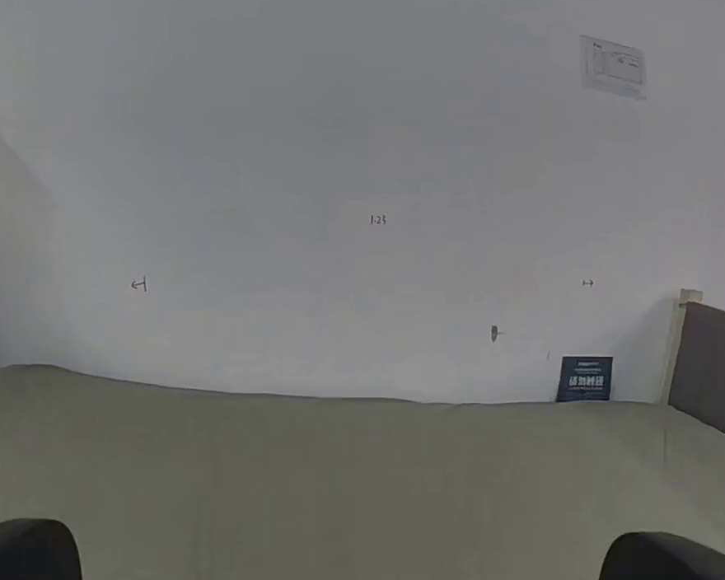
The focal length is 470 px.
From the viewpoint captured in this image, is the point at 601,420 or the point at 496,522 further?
the point at 601,420

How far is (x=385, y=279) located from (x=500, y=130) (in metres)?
0.503

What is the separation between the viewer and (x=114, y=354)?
1.202 m

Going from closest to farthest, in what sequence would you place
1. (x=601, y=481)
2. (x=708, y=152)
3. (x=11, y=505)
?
(x=11, y=505)
(x=601, y=481)
(x=708, y=152)

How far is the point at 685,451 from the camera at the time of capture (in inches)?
33.81

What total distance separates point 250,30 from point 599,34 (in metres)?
0.986

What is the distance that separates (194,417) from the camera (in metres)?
0.975

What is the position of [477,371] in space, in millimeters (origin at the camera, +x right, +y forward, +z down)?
(318, 1254, 222)

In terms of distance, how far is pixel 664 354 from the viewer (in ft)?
4.160

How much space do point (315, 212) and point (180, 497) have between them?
2.477 feet

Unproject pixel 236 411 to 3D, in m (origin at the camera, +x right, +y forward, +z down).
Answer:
(-0.293, 1.033, 0.281)

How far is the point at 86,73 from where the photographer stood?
1.085 meters

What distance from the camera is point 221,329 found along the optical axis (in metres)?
1.205

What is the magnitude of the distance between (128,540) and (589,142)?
1.384 meters

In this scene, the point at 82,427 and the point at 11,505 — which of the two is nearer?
the point at 11,505

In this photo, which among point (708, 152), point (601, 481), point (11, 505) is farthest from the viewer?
point (708, 152)

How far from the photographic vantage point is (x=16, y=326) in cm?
118.0

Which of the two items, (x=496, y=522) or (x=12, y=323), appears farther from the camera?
(x=12, y=323)

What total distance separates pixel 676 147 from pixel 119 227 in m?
1.642

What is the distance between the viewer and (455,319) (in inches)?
48.47

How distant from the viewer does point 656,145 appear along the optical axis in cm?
118.5

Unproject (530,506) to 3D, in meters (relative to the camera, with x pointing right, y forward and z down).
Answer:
(0.291, 0.709, 0.364)

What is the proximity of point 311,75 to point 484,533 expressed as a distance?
3.570 feet
